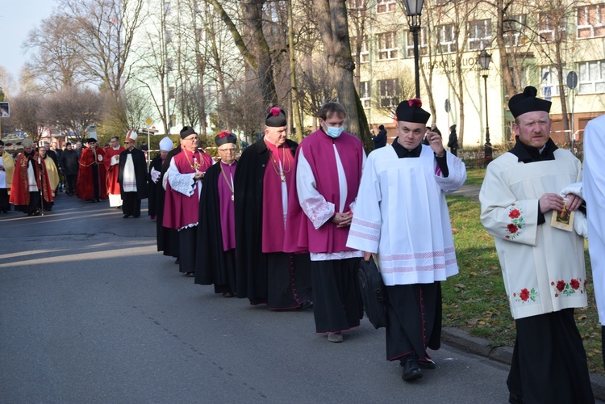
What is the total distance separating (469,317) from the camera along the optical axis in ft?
27.1

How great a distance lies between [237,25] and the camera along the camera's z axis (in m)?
27.8

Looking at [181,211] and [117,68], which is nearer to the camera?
[181,211]

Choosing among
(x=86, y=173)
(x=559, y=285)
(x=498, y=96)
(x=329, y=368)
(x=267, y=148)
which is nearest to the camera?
(x=559, y=285)

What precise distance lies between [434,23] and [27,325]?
154ft

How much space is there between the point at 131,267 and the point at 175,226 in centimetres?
137

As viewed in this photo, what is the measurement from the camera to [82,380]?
6.66 meters

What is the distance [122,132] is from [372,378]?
5398 cm

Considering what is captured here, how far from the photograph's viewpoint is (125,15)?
207ft

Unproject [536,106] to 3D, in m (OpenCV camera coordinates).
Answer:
(1.42, -0.58, 5.37)

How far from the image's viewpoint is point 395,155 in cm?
653

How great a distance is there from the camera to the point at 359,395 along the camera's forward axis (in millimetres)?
6141

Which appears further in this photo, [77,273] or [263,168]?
[77,273]

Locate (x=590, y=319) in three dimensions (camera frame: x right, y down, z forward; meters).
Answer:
(2.50, 1.02, 7.68)

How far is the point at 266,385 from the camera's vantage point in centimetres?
647

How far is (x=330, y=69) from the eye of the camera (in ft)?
52.9

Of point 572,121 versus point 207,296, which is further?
point 572,121

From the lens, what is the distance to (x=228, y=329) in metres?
8.54

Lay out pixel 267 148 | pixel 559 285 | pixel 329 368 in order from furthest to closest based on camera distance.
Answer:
pixel 267 148 > pixel 329 368 > pixel 559 285

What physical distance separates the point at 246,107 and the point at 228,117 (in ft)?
15.3

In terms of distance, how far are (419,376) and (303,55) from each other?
2187cm

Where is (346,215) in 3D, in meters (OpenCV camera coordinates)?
(0.40, 0.12, 7.95)

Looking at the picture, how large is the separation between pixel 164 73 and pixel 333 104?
51730 mm
